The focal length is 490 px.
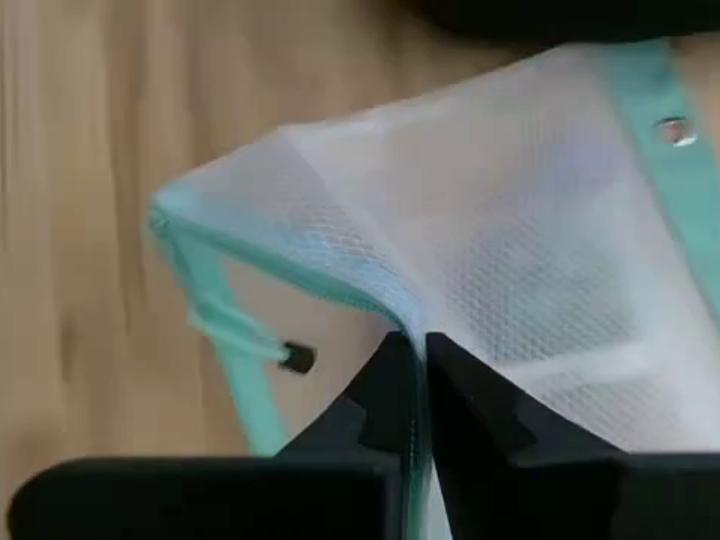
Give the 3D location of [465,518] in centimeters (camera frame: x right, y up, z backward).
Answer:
(1.6, -3.8, -7.3)

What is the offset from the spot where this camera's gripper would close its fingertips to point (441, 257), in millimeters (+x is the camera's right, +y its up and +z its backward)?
(23, 25, -111)

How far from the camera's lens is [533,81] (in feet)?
0.731

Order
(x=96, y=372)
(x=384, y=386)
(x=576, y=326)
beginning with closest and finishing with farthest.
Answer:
(x=384, y=386) < (x=576, y=326) < (x=96, y=372)

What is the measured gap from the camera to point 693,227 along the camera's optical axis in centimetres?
20.2

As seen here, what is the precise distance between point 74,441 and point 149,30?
234mm

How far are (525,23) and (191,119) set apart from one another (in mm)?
177

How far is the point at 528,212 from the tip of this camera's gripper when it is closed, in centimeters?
13.2

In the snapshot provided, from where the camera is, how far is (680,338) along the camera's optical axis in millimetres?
198

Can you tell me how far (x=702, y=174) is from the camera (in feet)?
0.666

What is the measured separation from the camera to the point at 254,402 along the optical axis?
0.245 m

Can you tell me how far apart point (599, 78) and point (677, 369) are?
131 millimetres

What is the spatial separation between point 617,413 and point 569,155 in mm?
113

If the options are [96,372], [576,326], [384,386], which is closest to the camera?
[384,386]

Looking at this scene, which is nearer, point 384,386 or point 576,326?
point 384,386

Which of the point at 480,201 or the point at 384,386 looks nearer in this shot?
the point at 384,386

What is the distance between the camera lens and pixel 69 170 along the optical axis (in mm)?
286

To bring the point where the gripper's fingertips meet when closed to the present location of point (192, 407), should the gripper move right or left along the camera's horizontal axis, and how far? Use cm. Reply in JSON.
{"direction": "left", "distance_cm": 10.0}

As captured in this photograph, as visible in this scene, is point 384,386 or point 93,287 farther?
point 93,287

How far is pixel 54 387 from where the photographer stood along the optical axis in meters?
0.275

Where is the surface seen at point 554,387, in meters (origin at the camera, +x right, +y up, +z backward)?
(0.082, -0.050, -0.203)

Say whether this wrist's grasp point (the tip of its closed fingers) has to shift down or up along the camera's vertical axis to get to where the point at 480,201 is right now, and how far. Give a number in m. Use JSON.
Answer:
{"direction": "up", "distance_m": 0.050}

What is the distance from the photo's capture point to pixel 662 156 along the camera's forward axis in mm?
207

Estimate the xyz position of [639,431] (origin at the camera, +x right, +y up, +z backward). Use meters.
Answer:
(0.116, -0.067, -0.197)

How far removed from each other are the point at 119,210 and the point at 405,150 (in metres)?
0.164

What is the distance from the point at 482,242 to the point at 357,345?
0.252 ft

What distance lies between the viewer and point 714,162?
0.203 meters
